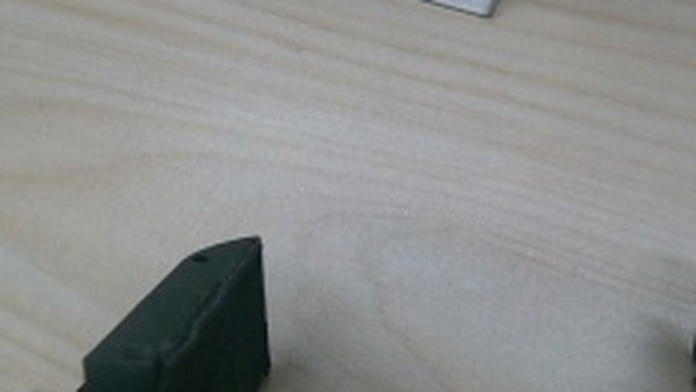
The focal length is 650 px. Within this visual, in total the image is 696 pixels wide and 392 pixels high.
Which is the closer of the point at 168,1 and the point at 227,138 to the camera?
the point at 227,138

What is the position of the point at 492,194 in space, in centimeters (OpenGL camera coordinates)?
(2.8, 0.0, -12.1)

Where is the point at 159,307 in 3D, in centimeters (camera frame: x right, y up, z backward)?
(-2.0, -1.2, -7.2)

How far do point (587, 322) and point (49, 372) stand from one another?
0.297 feet

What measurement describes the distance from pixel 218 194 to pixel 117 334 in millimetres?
64

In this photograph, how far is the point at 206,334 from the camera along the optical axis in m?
0.071

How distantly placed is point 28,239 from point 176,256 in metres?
0.029

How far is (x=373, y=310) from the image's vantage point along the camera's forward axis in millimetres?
111

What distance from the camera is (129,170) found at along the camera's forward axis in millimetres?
134

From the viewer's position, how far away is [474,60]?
14.1 centimetres

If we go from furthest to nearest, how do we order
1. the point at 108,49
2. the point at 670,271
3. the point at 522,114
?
the point at 108,49, the point at 522,114, the point at 670,271

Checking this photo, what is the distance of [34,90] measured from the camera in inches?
5.91

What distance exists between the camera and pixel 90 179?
134 mm

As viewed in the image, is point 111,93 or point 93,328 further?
point 111,93

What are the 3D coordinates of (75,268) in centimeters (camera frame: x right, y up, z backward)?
(-4.9, -1.4, -12.3)

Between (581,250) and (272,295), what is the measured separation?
0.182 ft

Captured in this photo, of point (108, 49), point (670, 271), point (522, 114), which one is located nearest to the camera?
point (670, 271)

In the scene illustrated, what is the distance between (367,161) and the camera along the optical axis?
0.422ft

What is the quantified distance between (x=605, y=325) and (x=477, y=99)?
0.179 ft

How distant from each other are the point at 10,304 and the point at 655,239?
11.6 cm

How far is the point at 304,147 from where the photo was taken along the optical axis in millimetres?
133

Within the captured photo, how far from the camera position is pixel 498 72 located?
5.43 inches

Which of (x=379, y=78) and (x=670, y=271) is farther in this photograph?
(x=379, y=78)
